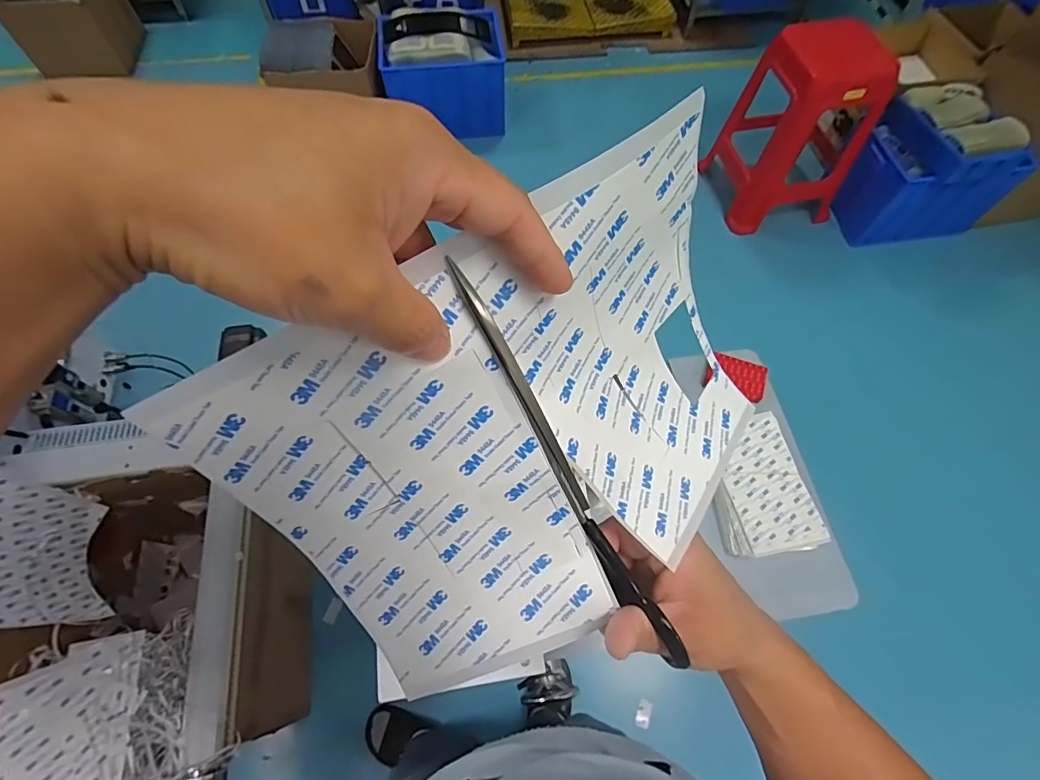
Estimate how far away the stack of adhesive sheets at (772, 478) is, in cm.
86.8
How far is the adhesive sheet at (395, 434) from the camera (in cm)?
24.8
